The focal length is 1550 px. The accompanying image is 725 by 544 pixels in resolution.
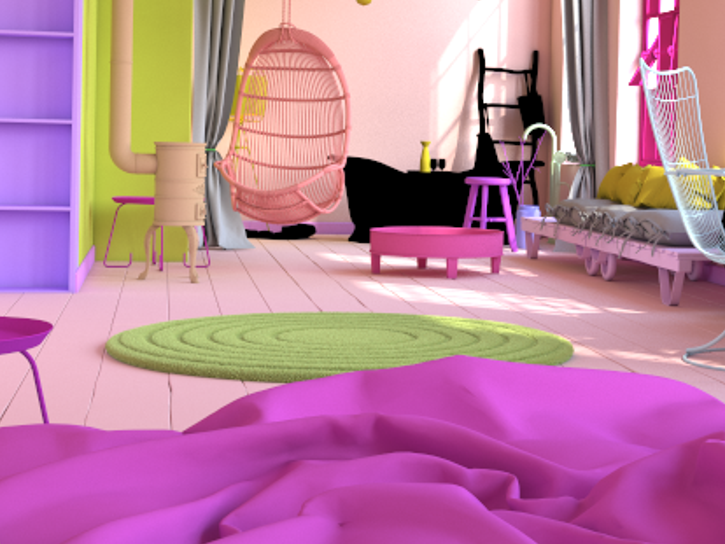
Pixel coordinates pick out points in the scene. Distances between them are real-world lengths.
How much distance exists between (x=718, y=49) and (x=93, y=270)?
14.0ft

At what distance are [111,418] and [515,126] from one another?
9956mm

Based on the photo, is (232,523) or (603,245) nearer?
(232,523)

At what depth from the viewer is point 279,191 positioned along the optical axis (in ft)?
33.0

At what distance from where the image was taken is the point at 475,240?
32.5 ft

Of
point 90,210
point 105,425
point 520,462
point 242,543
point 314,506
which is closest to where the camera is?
point 242,543

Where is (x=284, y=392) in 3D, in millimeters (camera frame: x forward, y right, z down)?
(2564, -123, 194)

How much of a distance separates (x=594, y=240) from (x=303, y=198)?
1.90 meters

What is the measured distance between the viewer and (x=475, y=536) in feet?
6.04

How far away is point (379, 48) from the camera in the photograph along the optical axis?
46.6 ft

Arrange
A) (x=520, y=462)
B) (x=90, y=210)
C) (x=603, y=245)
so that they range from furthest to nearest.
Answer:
1. (x=90, y=210)
2. (x=603, y=245)
3. (x=520, y=462)

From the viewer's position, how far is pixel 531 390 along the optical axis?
8.88ft

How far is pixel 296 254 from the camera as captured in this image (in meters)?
11.8

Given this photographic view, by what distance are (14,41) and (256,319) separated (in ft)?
8.60

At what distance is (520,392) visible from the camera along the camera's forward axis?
2.69m

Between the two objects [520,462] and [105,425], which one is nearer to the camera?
[520,462]

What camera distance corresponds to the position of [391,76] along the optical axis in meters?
14.3

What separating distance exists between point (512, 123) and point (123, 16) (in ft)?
19.1

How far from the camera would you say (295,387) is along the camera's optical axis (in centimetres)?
259

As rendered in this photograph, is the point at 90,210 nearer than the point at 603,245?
No

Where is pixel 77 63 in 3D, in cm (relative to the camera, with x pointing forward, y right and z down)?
(857, -152, -113)

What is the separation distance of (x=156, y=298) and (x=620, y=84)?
203 inches

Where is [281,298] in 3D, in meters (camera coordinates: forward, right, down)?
(8.57, -0.43, 0.14)
